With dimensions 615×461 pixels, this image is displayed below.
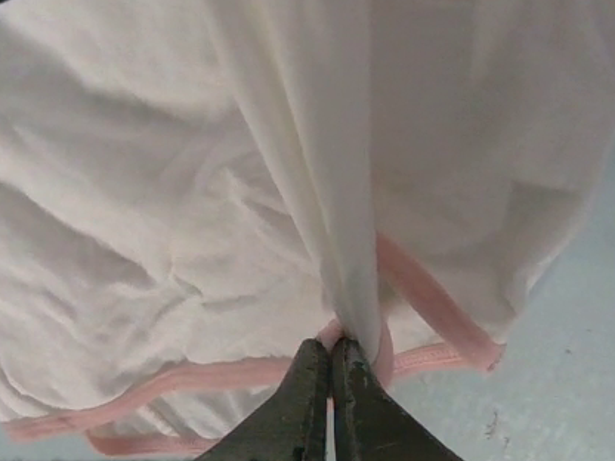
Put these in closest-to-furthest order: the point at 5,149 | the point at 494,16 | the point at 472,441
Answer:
the point at 494,16, the point at 472,441, the point at 5,149

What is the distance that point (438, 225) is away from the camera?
143 millimetres

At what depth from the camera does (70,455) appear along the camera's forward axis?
26.5 centimetres

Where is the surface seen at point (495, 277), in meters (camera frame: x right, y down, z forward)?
(0.043, 0.011, 0.142)

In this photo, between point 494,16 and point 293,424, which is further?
point 494,16

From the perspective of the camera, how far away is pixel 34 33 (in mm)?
178

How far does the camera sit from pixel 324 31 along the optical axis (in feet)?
0.383

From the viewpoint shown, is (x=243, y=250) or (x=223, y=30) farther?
(x=243, y=250)

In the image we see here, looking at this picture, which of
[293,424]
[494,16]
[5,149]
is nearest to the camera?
[293,424]

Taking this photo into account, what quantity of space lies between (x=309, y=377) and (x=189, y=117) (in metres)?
0.084

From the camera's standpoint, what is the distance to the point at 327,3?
11.5cm

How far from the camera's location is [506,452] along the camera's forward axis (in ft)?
0.531

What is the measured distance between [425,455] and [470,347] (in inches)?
2.81

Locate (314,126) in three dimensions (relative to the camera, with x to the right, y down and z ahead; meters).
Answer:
(0.001, -0.020, 0.124)

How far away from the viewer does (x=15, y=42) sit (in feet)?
0.599

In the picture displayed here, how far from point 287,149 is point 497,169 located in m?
0.044

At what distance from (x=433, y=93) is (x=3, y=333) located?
0.556 ft

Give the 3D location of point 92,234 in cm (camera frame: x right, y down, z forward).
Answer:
(-6.5, 0.1, 19.6)

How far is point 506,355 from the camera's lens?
0.498 feet

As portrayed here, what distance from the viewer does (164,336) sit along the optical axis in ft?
0.648

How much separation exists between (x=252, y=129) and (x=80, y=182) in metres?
0.071

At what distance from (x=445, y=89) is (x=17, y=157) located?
13.1cm

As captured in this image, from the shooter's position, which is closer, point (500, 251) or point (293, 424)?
point (293, 424)
